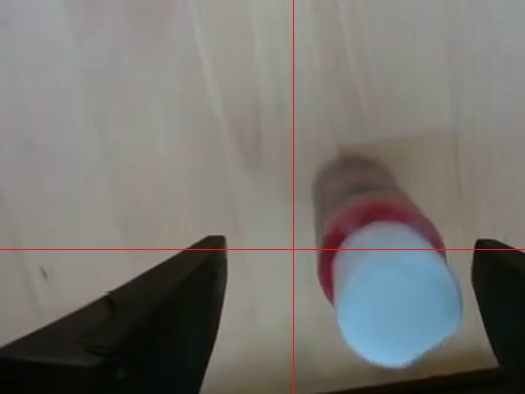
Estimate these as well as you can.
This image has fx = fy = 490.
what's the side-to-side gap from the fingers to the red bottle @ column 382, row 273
6 mm to the right
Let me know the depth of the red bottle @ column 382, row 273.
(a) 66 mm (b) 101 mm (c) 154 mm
b
